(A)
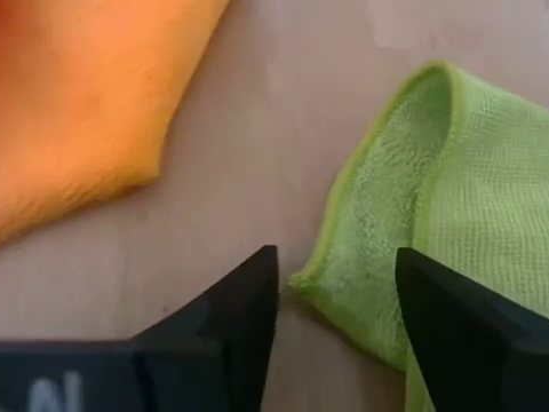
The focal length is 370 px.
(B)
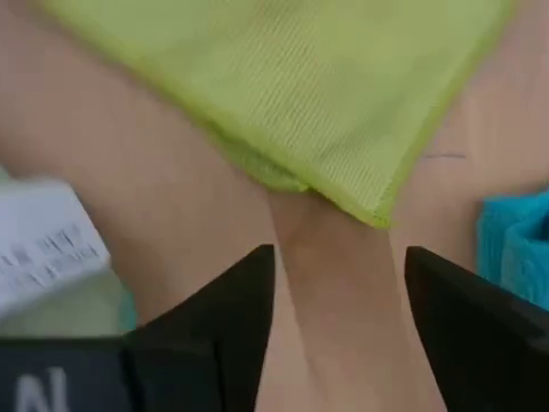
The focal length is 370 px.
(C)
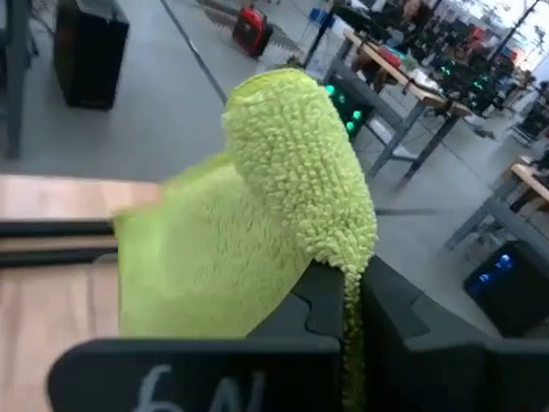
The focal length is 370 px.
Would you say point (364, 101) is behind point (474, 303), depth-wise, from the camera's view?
yes
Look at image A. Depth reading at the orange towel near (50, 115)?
Depth: 10.7 centimeters.
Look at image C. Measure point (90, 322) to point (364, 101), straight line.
Looks like 308.9 centimeters.
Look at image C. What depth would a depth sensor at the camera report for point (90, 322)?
52.0 centimeters from the camera.
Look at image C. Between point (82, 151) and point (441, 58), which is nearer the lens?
Closer: point (82, 151)
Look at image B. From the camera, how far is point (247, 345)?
That's 8.0 centimeters.
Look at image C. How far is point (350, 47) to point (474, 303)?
Looks like 259.9 centimeters.
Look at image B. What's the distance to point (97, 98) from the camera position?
13.0 centimeters or so.
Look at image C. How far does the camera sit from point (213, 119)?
Looks like 282.6 centimeters.
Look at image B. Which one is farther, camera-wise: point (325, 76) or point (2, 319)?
I'd go with point (325, 76).
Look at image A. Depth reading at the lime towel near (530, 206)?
11.6 centimeters, roughly.
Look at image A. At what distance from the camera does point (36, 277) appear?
Somewhere near 10.1 centimeters.
